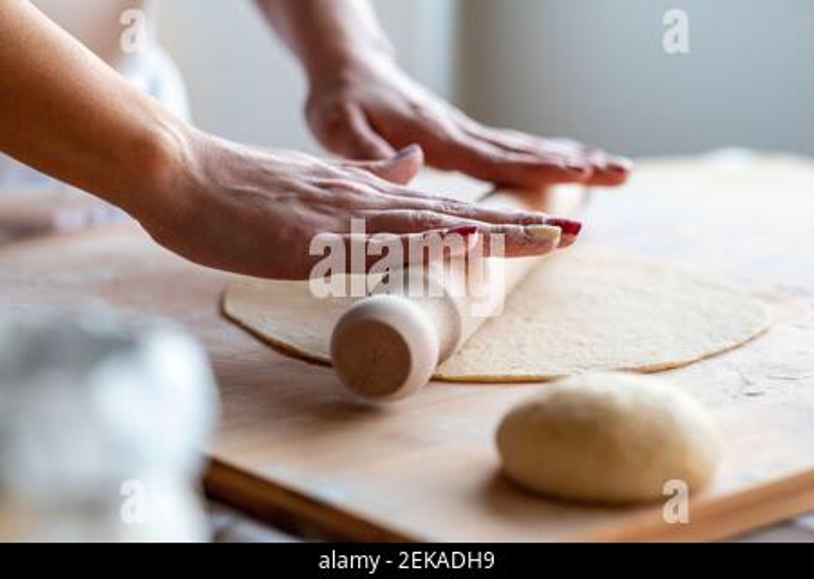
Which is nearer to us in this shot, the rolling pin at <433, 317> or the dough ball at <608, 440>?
The dough ball, by the look of it.
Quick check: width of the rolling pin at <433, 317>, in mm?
Close to 41 mm.
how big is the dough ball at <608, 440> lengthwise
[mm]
About 87 mm, I think.
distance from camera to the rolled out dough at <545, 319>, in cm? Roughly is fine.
Roughly 103 cm.
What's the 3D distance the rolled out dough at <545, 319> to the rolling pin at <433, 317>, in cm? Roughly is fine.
About 14 cm, straight-line.
